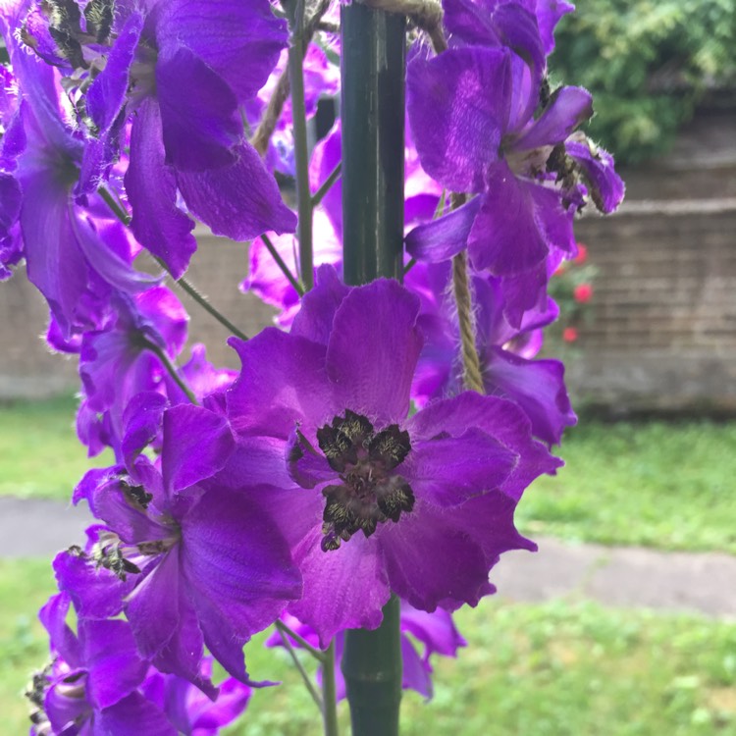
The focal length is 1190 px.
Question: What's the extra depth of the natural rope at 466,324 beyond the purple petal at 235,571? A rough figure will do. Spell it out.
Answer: four centimetres

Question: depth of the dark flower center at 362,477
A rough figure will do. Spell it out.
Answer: twenty-one centimetres

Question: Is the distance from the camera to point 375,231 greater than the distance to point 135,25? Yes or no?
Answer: yes

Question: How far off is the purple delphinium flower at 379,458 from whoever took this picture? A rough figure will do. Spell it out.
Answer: twenty-one centimetres

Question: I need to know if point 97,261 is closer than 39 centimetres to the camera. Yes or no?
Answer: yes

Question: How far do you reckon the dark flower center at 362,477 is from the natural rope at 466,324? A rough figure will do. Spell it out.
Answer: five centimetres

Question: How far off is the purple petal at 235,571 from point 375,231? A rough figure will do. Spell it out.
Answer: eight centimetres

